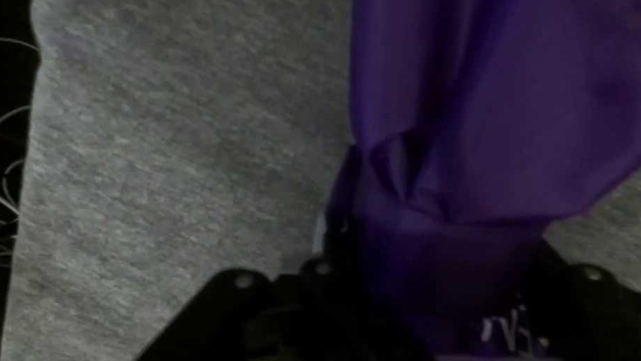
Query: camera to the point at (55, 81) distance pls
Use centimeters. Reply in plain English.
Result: The camera is separated from the point at (55, 81) by 15 cm.
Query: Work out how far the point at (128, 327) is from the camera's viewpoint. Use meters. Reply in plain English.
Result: Along the camera's viewing axis, the point at (128, 327) is 0.19 m out.
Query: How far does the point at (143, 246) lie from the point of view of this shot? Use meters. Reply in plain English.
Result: The distance between the lens and the point at (143, 246) is 0.18 m.
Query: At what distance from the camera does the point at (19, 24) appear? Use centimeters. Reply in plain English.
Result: Seen from the camera, the point at (19, 24) lies at a depth of 15 cm.
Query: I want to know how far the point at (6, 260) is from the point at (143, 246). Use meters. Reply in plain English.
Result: The actual distance between the point at (6, 260) and the point at (143, 246) is close to 1.05 m.
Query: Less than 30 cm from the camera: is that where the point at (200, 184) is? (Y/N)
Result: Y
